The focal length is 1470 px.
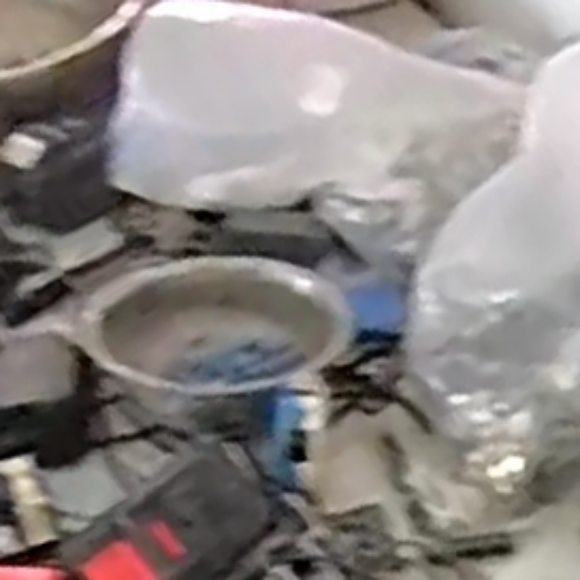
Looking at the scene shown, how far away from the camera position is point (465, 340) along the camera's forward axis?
954 millimetres

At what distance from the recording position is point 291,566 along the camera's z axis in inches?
34.22

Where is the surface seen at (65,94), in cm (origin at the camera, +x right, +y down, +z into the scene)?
(-19.9, -17.2, 134.1)

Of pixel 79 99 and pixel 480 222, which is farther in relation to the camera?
pixel 79 99

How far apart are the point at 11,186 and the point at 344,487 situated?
0.499 metres

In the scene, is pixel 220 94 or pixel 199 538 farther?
pixel 220 94

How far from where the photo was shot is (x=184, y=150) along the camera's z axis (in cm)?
125.1

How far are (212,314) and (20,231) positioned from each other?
265mm

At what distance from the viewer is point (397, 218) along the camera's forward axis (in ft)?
3.649

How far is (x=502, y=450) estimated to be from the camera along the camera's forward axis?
3.046 ft

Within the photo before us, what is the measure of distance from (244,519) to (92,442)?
0.586ft

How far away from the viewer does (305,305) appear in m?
1.081

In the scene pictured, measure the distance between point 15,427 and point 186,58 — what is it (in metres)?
0.359

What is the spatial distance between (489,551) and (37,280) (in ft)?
1.485

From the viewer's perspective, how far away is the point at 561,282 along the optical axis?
0.923 metres

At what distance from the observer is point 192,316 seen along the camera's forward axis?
3.575ft

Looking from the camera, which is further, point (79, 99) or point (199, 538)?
point (79, 99)

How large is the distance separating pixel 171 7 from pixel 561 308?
455 millimetres

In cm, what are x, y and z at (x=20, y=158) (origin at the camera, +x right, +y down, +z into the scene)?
(-23.2, -11.2, 130.1)

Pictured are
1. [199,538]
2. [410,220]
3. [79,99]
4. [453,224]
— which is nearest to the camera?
[199,538]

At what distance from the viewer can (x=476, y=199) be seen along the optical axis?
970 millimetres

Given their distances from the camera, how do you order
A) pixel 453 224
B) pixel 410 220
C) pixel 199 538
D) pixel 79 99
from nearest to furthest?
pixel 199 538 < pixel 453 224 < pixel 410 220 < pixel 79 99

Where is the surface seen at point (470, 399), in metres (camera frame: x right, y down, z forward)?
(0.117, 0.071, 0.946)
